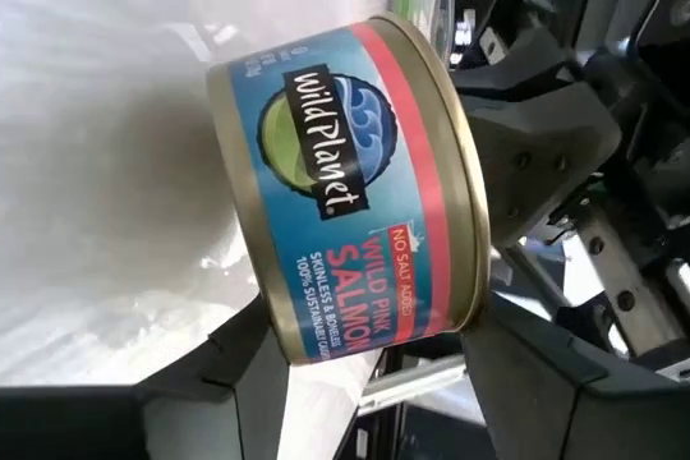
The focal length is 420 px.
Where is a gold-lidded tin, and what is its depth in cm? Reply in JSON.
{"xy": [350, 153], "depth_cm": 7.0}
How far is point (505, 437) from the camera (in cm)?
7.8
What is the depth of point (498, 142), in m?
0.14
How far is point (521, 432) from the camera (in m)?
0.07
